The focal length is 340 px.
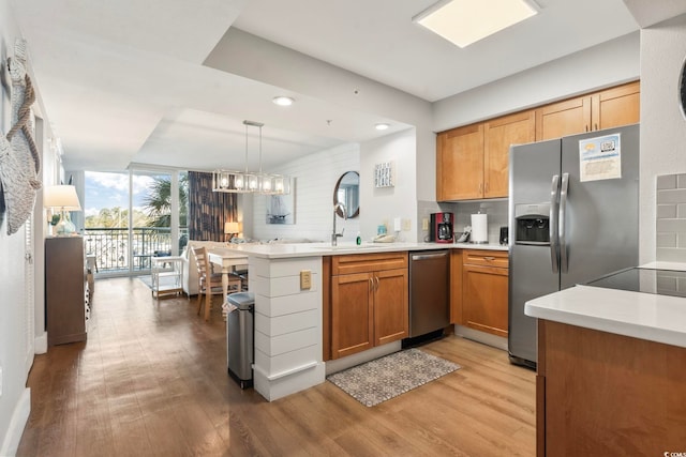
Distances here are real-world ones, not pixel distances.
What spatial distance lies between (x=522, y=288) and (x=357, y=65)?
2336 millimetres

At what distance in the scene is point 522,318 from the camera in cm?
272

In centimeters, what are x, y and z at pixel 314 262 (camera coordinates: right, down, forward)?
(-20, 24, 242)

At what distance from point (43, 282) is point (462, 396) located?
373cm

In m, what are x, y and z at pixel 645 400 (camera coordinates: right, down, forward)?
(0.62, 0.35, 0.69)

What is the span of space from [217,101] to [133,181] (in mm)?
5347

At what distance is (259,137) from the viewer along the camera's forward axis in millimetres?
5305

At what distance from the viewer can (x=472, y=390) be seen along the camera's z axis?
7.64 ft

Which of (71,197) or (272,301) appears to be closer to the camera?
(272,301)

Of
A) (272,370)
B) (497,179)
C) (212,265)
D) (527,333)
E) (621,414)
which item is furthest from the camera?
(212,265)

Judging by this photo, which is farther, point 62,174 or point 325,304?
point 62,174

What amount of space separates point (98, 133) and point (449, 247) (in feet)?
14.1

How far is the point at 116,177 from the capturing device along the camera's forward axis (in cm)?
723

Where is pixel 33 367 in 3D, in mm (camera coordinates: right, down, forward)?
(-2448, 1103, 2697)

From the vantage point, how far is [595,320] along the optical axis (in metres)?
0.73

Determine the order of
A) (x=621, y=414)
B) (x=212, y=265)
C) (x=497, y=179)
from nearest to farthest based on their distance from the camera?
(x=621, y=414) < (x=497, y=179) < (x=212, y=265)

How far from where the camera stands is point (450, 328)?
3.54 meters

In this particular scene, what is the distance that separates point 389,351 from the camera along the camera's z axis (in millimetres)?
2994

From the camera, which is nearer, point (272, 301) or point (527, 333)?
point (272, 301)

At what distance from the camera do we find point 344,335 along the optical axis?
259cm

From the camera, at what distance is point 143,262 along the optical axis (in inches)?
294

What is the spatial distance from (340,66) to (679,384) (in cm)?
302

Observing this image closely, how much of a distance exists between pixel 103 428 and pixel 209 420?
1.85 feet
